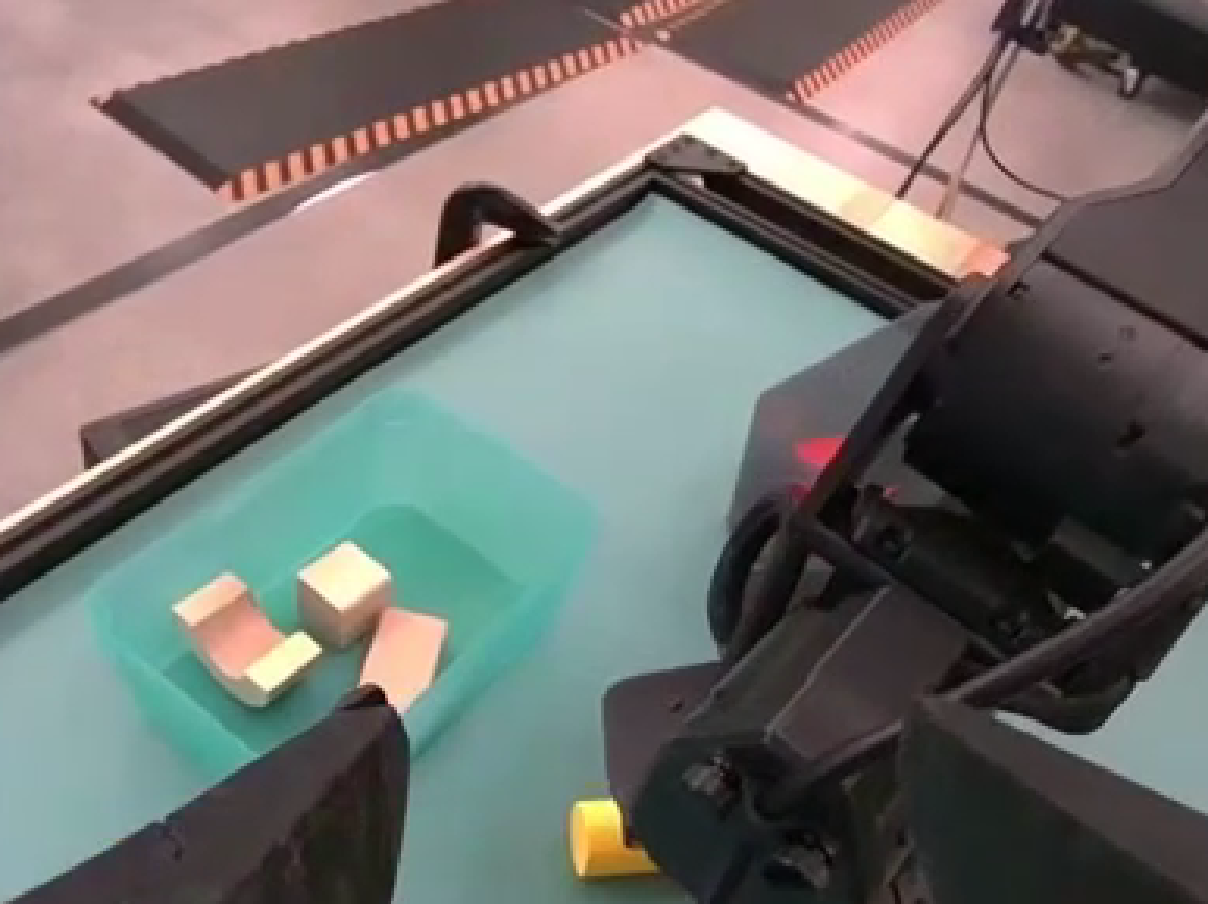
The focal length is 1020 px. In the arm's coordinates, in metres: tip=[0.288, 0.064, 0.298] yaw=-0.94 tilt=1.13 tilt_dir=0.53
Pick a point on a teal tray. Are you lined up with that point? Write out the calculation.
Teal tray: pixel (411, 486)
Spot straight below the gripper: below the image
Gap right in the image ≈ -0.034 m
Gap up in the image ≈ 0.322 m
Image right, in the arm's axes = (cos(yaw), sin(yaw)) = (cos(-0.94), sin(-0.94)) = (0.590, -0.808)
Image up, in the arm's axes = (-sin(yaw), cos(yaw)) = (0.808, 0.590)
Move = gap right · image right + gap up · image up = -0.034 · (0.590, -0.808) + 0.322 · (0.808, 0.590) = (0.240, 0.217) m
Target = tip + move = (0.288, 0.064) + (0.240, 0.217) = (0.528, 0.281) m
Distance to move = √(0.240² + 0.217²) = 0.324 m
Lined up (within 0.02 m)? 0.324 ≥ 0.02, so no
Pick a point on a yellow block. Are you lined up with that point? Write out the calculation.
Yellow block: pixel (593, 852)
Spot straight below the gripper: below the image
Gap right in the image ≈ 0.057 m
Gap up in the image ≈ 0.129 m
Image right, in the arm's axes = (cos(yaw), sin(yaw)) = (cos(-0.94), sin(-0.94)) = (0.590, -0.808)
Image up, in the arm's axes = (-sin(yaw), cos(yaw)) = (0.808, 0.590)
Move = gap right · image right + gap up · image up = 0.057 · (0.590, -0.808) + 0.129 · (0.808, 0.590) = (0.138, 0.030) m
Target = tip + move = (0.288, 0.064) + (0.138, 0.030) = (0.426, 0.094) m
Distance to move = √(0.138² + 0.030²) = 0.141 m
Lined up (within 0.02 m)? 0.141 ≥ 0.02, so no
